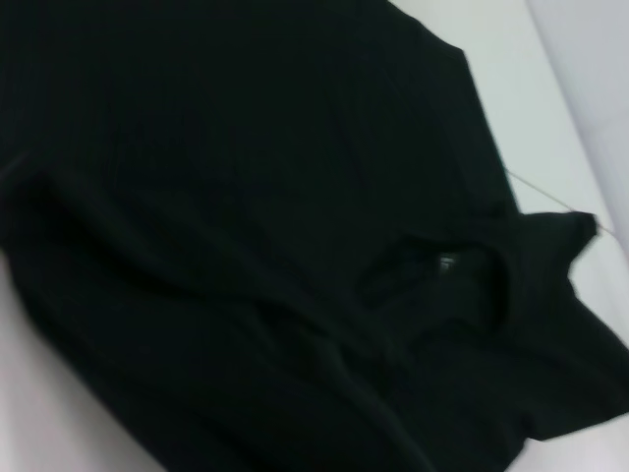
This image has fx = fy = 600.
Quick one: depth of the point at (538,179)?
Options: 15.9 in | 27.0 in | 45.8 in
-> 27.0 in
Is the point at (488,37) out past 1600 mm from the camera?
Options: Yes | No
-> No
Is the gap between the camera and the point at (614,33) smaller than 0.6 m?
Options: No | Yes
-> No
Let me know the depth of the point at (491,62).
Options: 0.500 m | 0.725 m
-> 0.725 m
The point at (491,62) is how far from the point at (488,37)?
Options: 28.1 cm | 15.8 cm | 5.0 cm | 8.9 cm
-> 5.0 cm
